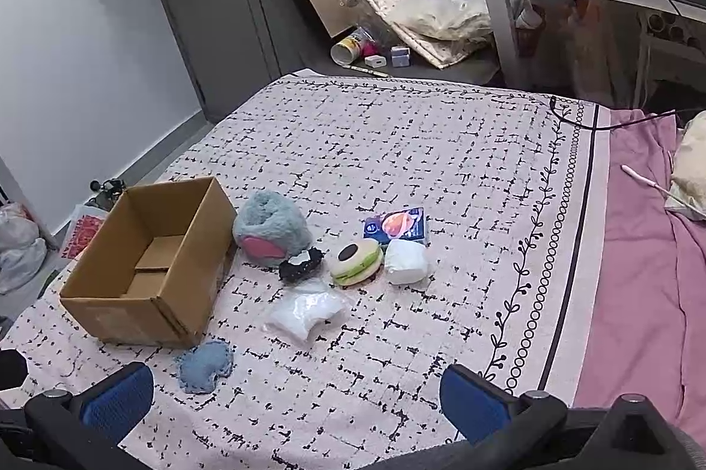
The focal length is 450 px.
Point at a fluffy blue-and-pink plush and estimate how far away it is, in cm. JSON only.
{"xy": [271, 225], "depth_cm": 51.4}
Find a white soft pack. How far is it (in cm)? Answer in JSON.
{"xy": [407, 261], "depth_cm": 43.8}
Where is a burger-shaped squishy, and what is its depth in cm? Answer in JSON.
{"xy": [356, 263], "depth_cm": 45.8}
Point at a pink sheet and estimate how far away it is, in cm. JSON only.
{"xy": [654, 295], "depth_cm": 35.5}
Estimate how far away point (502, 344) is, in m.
0.387
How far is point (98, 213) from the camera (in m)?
1.432
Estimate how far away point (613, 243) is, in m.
0.420
